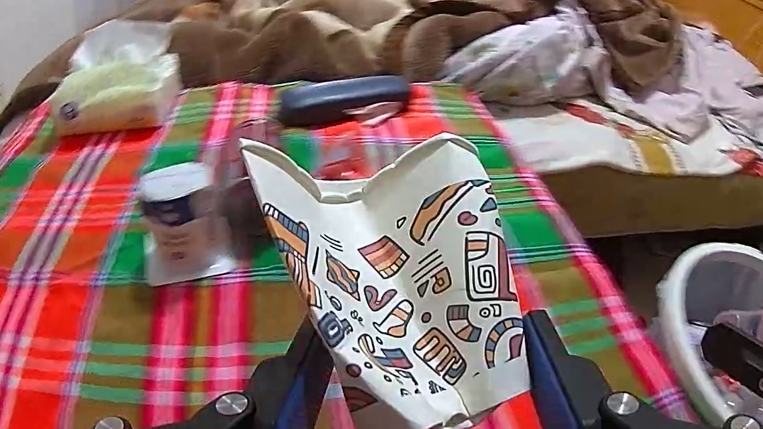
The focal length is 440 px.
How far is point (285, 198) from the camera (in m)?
0.11
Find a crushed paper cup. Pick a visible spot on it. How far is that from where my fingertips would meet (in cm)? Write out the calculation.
Where the fingertips would meet: pixel (429, 320), depth ≈ 13.1 cm
Crushed paper cup: pixel (392, 277), depth ≈ 11.4 cm
Ahead = object depth - fingertip depth = 11.4 - 13.1 = -1.7 cm
Right of the fingertips ≈ -1.0 cm
Down from the fingertips ≈ -1.6 cm
Distance = sqrt(ahead^2 + right^2 + down^2) = sqrt((-1.7)^2 + (-1.0)^2 + (-1.6)^2) = 2.5 cm
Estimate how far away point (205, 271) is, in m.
0.25
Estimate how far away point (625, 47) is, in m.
0.94
